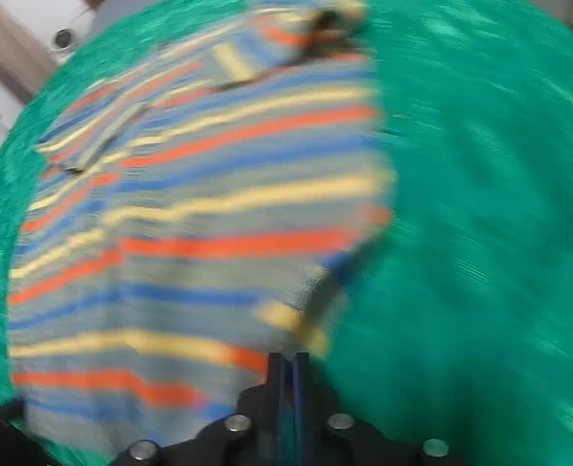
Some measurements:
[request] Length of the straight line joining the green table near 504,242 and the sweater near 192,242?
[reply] 0.152 m.
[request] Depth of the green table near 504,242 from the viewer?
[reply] 0.115 m.
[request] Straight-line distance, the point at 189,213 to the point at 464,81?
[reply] 0.201 m.
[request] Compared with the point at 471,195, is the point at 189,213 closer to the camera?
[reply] No.
